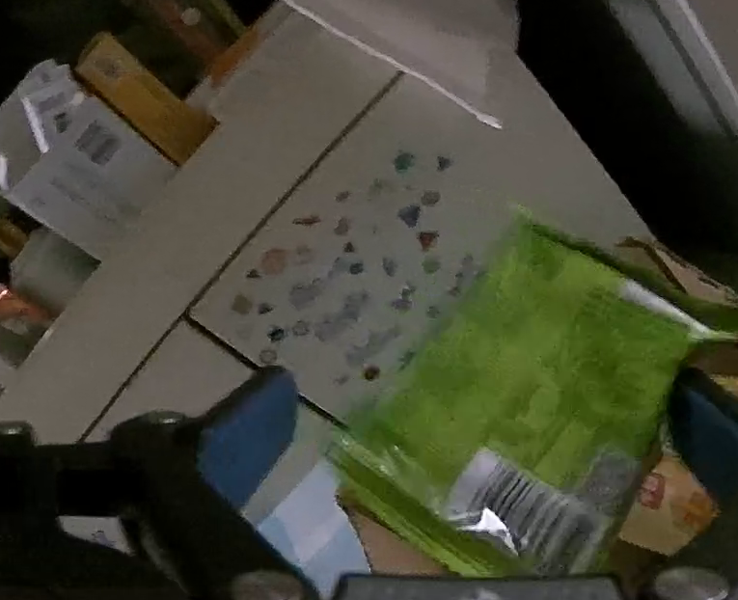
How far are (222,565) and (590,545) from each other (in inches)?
2.69

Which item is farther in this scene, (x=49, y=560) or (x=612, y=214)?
(x=612, y=214)

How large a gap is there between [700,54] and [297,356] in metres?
0.321

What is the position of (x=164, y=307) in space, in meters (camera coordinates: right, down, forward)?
(-0.123, 0.006, 0.421)

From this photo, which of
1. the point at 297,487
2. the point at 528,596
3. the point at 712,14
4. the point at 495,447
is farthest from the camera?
the point at 297,487

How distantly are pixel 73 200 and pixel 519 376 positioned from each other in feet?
1.059

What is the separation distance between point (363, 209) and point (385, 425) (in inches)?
12.66

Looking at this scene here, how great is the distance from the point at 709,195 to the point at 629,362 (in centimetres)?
51.4

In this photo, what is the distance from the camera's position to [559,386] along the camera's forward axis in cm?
12.3

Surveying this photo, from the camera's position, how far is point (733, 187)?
0.511 metres

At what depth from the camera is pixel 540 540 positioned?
0.367ft

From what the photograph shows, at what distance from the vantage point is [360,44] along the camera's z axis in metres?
0.367

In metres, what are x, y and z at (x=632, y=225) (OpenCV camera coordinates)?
(0.200, -0.055, 0.520)

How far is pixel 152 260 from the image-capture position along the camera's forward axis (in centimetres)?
41.0

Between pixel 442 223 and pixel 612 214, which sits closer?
pixel 442 223

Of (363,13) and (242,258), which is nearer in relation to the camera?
(363,13)

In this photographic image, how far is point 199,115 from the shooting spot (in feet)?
1.350

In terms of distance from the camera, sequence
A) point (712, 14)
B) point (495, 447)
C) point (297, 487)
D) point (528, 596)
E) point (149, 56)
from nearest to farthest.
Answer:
point (528, 596) → point (495, 447) → point (712, 14) → point (149, 56) → point (297, 487)

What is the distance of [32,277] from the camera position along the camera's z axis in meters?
0.413

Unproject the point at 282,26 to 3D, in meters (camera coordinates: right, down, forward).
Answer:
(-0.054, -0.158, 0.397)

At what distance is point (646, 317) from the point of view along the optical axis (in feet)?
0.409

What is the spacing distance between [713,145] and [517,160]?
0.163 metres

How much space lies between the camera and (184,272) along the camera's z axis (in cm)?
41.8
